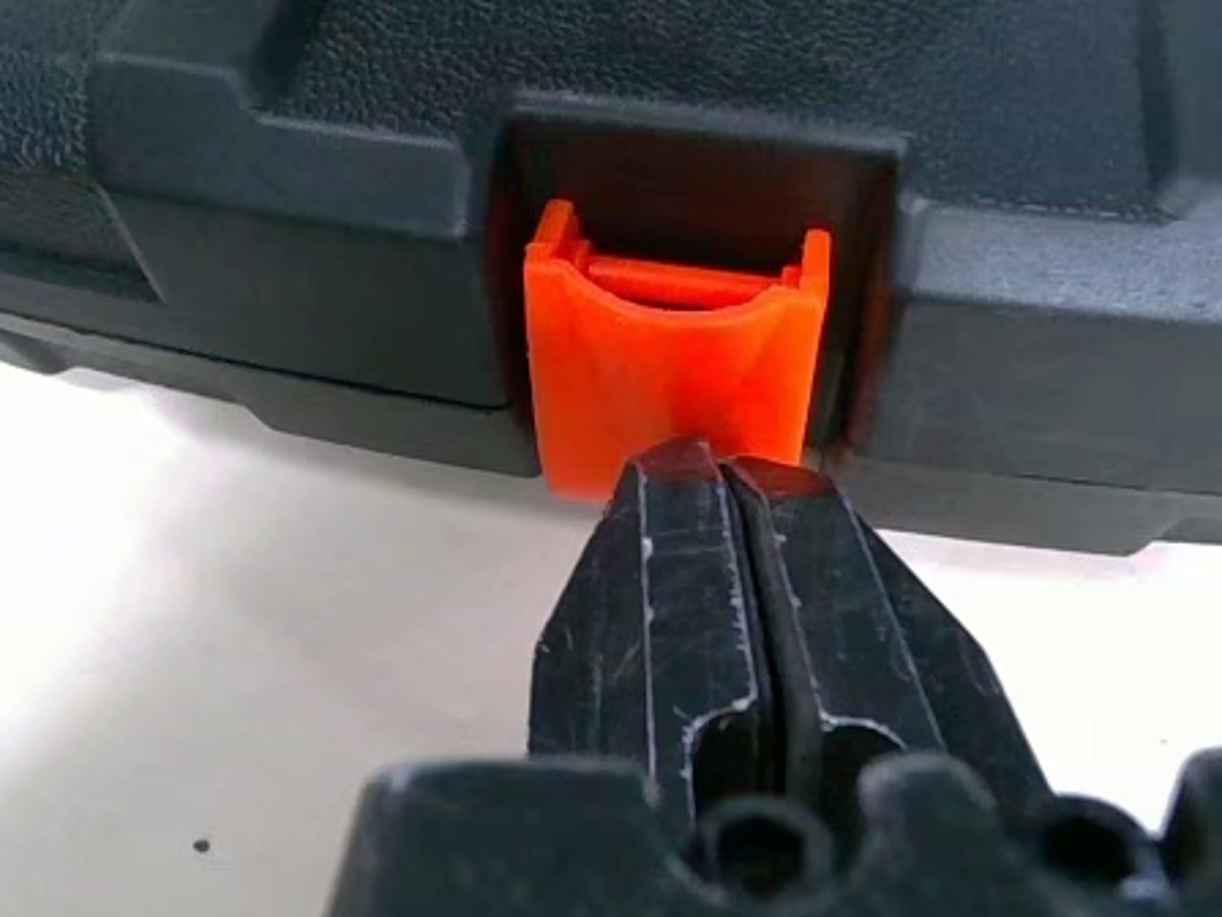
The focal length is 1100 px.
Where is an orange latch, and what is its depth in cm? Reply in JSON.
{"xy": [675, 361], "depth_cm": 9.3}
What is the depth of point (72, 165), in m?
0.099
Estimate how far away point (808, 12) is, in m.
0.097
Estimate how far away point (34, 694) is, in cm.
13.5
